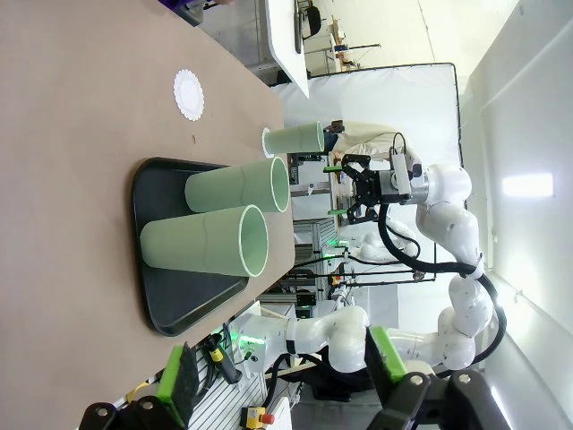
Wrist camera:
Pixel column 556, row 194 and pixel column 378, row 33: which is further from the camera?
Pixel column 378, row 33 lies farther out.
Which one is closer up, pixel column 500, row 188 or pixel column 52, row 98?
Pixel column 52, row 98, I think.
Estimate the depth separation of pixel column 350, row 63 relative to pixel column 492, row 51. Answer in m.
My estimate is 0.86 metres.
